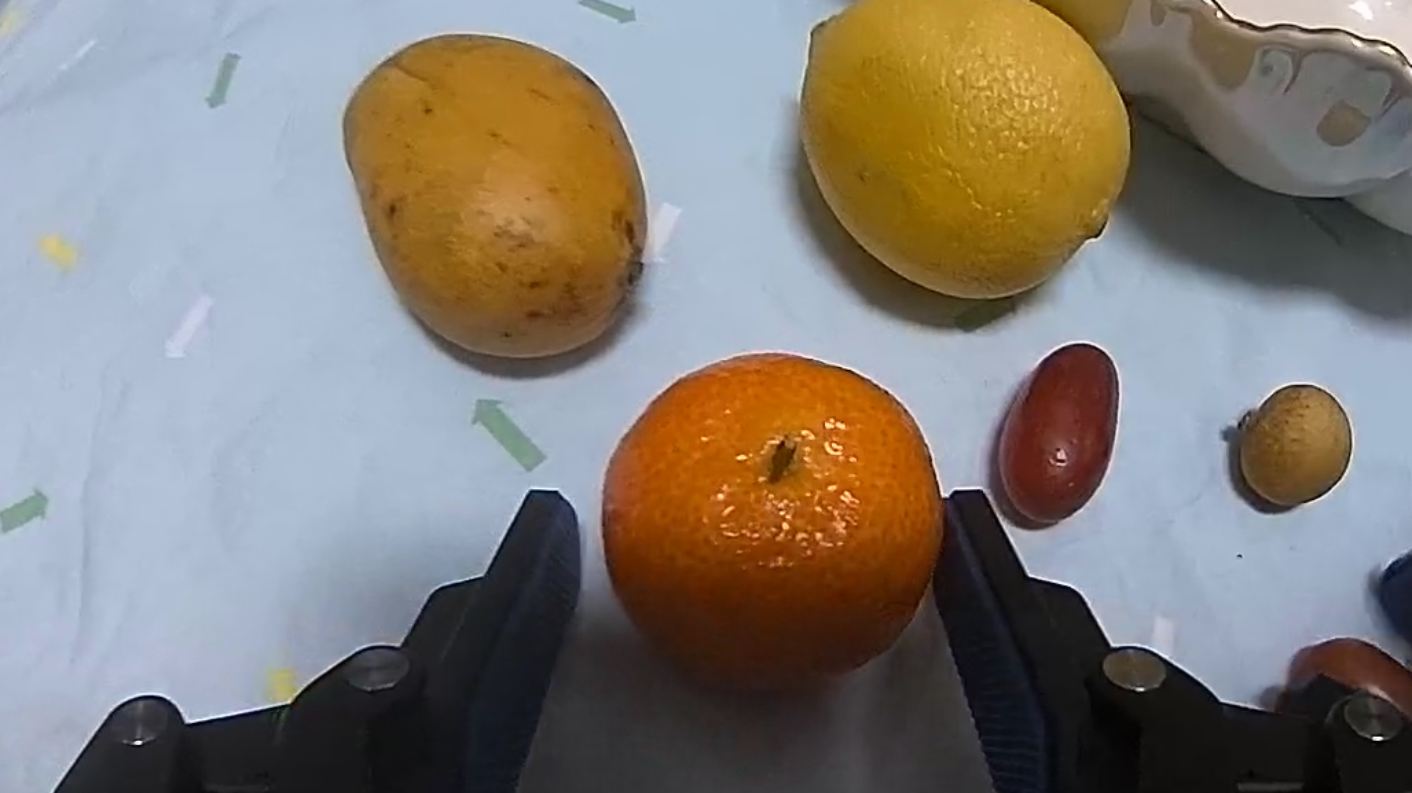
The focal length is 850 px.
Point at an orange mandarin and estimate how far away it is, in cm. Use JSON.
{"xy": [771, 516], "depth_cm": 9.6}
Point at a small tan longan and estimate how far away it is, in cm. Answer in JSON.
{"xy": [1294, 447], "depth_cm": 12.6}
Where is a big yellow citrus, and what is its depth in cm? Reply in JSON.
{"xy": [964, 138], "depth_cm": 12.5}
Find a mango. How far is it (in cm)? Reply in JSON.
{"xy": [492, 193], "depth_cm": 12.3}
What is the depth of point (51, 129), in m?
0.159
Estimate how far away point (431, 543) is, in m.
0.123
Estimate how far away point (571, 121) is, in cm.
13.4
